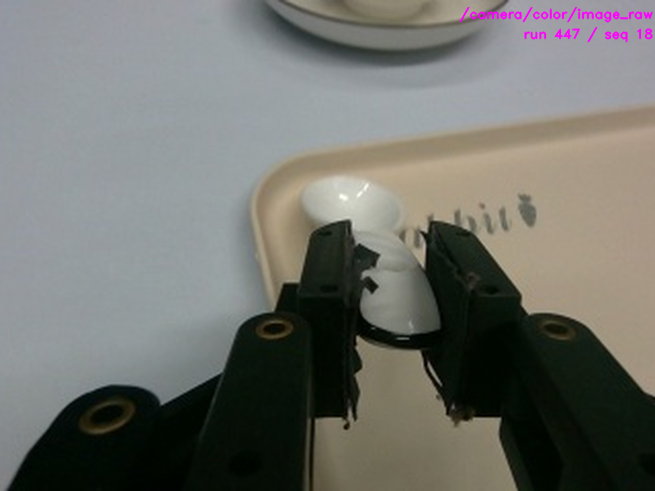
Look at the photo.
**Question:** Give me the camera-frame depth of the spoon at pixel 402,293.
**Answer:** 9.7 cm.

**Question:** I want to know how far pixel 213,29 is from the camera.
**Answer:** 30.2 cm.

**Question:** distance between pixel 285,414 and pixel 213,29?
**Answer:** 30.6 cm.

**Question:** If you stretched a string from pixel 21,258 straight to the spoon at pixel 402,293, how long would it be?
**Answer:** 16.8 cm.

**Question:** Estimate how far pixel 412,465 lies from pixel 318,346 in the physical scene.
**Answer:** 8.6 cm.

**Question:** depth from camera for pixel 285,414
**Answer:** 5.5 cm.

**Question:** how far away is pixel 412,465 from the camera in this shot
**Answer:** 14.1 cm.

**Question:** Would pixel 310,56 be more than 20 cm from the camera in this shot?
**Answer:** Yes.

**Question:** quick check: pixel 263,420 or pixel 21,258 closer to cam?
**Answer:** Pixel 263,420.

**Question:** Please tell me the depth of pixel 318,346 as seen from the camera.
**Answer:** 7.9 cm.

